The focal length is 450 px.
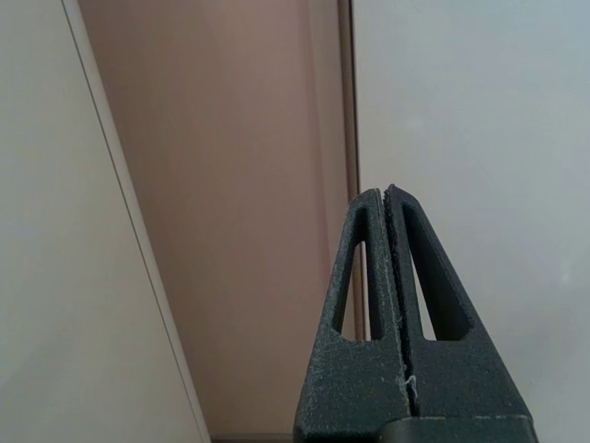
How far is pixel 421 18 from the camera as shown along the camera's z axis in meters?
0.457

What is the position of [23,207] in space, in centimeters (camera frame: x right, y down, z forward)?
(-22.8, -1.2, 40.1)

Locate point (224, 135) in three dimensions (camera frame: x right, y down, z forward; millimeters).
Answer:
(-89, -111, 590)

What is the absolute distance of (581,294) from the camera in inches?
23.43

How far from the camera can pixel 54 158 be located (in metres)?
0.441

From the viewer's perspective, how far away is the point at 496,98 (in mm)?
487

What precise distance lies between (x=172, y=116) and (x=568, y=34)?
0.470 m

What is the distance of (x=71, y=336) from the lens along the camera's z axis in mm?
456

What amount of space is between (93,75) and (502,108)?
454 mm

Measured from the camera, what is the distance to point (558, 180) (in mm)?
522

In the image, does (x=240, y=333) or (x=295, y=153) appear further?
(x=240, y=333)

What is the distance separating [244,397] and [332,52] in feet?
2.022

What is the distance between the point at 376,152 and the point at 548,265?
0.953ft

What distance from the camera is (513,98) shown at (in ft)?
1.589

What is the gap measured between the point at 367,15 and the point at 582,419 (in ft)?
2.418

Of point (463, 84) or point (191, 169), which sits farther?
point (191, 169)

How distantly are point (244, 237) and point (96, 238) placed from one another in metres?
0.210

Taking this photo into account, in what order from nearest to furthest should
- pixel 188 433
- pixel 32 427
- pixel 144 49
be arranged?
pixel 32 427 < pixel 144 49 < pixel 188 433

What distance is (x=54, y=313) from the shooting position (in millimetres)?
434

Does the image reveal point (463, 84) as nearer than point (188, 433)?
Yes

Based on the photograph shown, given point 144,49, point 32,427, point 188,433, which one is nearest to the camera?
point 32,427

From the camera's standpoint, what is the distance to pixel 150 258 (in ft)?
2.019

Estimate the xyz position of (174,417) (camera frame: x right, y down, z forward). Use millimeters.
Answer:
(-175, 286, 672)
